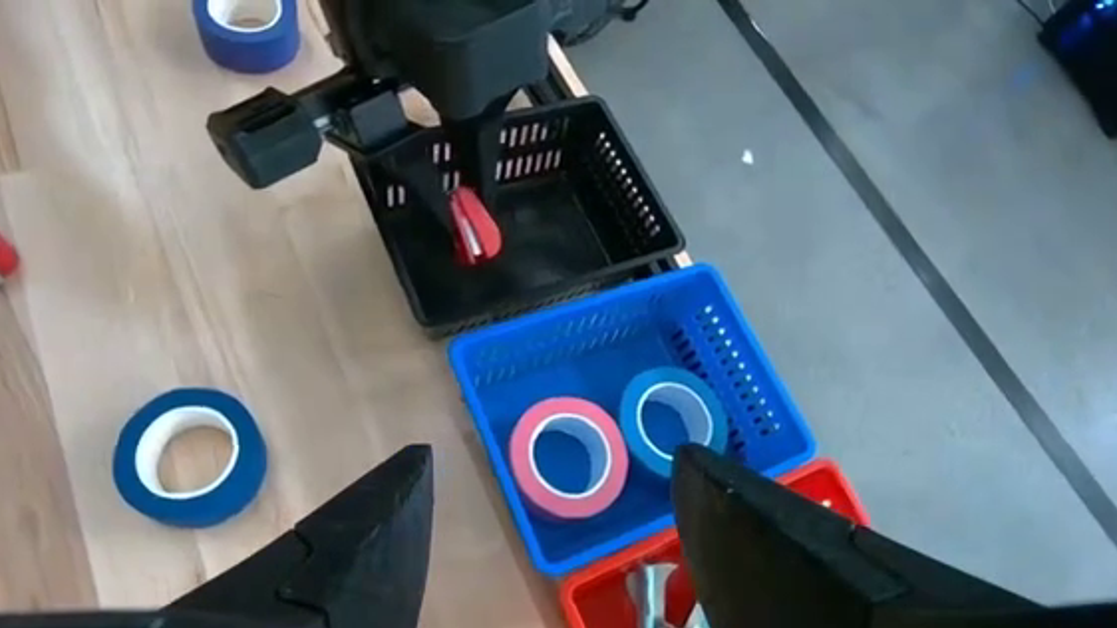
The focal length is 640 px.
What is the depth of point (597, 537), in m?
0.319
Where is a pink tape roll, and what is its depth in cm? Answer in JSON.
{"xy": [571, 416], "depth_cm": 32.4}
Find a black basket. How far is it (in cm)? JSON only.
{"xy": [579, 211], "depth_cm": 40.5}
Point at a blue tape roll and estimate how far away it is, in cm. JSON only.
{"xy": [191, 408], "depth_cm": 29.6}
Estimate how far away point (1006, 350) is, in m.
1.542
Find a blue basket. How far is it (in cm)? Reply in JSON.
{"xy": [575, 348], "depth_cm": 35.4}
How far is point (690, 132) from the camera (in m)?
1.651
